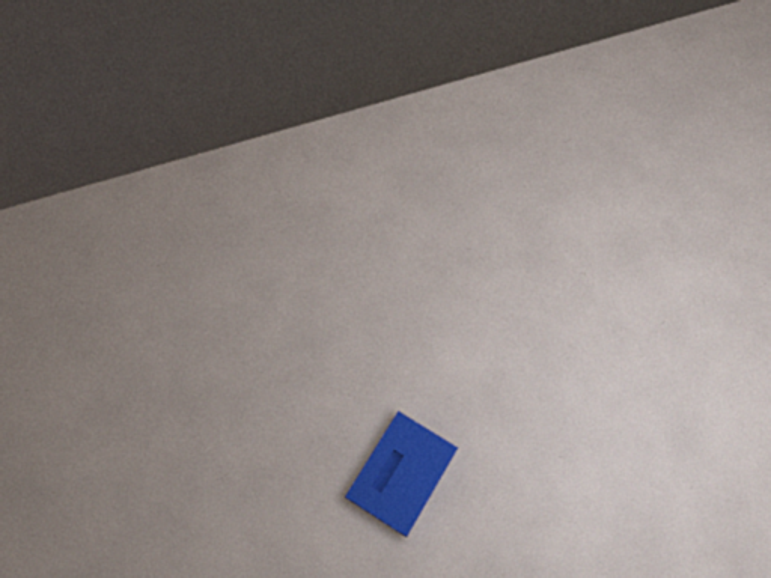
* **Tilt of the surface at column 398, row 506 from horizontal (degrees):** 0
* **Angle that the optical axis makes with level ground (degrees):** 68
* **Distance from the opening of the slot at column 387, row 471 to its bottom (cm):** 0.6
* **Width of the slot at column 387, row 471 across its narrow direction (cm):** 1.1
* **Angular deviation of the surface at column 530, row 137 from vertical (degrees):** 90
